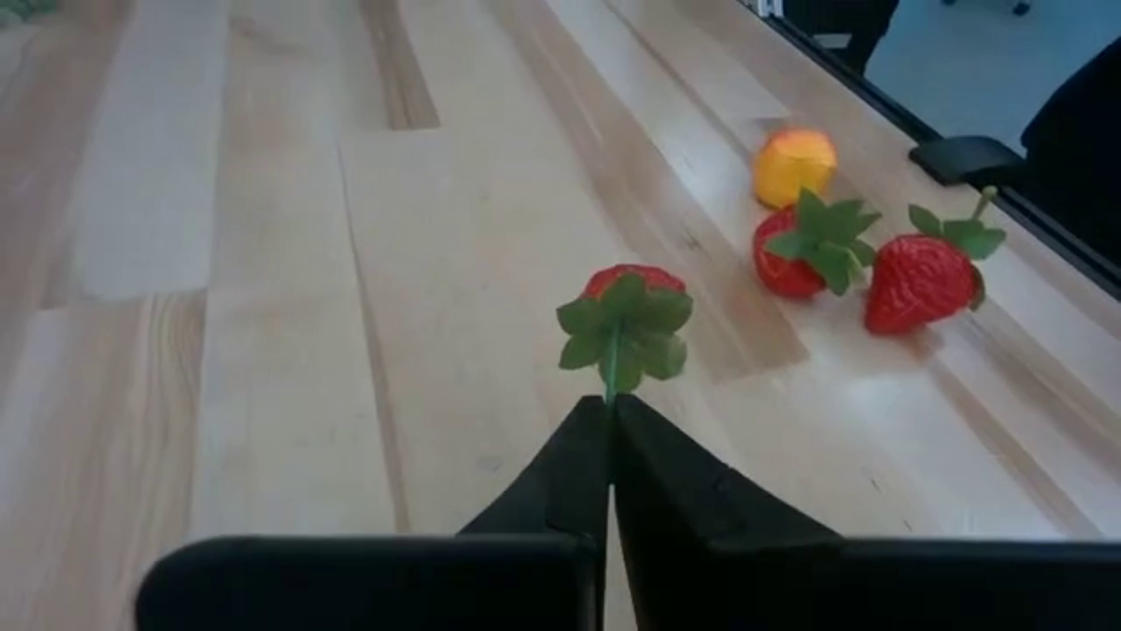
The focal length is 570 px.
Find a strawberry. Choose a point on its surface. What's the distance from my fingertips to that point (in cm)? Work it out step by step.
Where the fingertips would meet: at (616, 420), depth ≈ 11.0 cm
Strawberry: at (929, 283), depth ≈ 17.9 cm
Forward = object depth - fingertip depth = 17.9 - 11.0 = 6.9 cm
Right of the fingertips ≈ 10.6 cm
Down from the fingertips ≈ -3.1 cm
Distance = √(forward² + right² + down²) = √(6.9² + 10.6² + (-3.1)²) = 13.0 cm
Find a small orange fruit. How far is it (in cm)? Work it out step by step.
Position in the image: (796, 158)
Edge pixels: (754, 170), (834, 170)
Size in pixels = 834 - 754 = 80 px
Real size ≈ 3.0 cm
Distance = focal length × real size / size in pixels = 570 × 3.0 / 80 = 21.4 cm
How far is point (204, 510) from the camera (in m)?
0.13
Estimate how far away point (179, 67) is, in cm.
25.3
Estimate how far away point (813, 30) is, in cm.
51.5
